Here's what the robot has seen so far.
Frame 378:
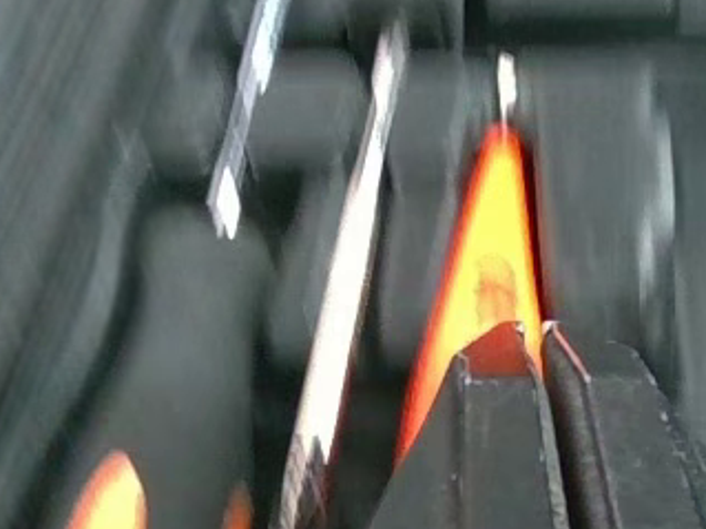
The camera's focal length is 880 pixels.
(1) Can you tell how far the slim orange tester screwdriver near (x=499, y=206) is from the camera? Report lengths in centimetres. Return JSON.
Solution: {"result_cm": 11.9}
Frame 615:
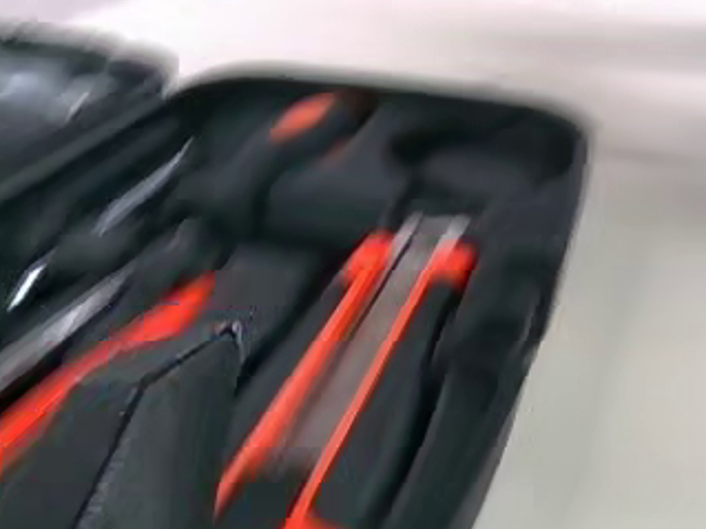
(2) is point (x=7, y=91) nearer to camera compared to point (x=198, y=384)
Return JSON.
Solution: {"result": false}
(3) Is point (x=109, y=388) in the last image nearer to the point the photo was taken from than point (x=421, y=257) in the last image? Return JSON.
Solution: {"result": true}
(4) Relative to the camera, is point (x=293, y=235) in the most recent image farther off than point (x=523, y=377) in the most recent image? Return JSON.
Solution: {"result": true}
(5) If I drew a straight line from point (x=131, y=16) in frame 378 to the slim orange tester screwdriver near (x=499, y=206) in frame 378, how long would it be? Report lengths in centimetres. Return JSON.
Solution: {"result_cm": 7.2}
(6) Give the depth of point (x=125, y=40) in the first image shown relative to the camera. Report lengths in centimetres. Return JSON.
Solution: {"result_cm": 14.8}
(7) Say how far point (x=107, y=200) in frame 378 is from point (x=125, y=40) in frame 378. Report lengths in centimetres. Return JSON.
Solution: {"result_cm": 2.9}
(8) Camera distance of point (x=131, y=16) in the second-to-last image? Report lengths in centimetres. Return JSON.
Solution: {"result_cm": 15.1}
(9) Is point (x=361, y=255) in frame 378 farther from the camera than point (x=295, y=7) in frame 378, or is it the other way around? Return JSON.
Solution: {"result": "point (x=295, y=7) in frame 378"}
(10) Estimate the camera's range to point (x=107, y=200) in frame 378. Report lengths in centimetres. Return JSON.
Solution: {"result_cm": 13.5}
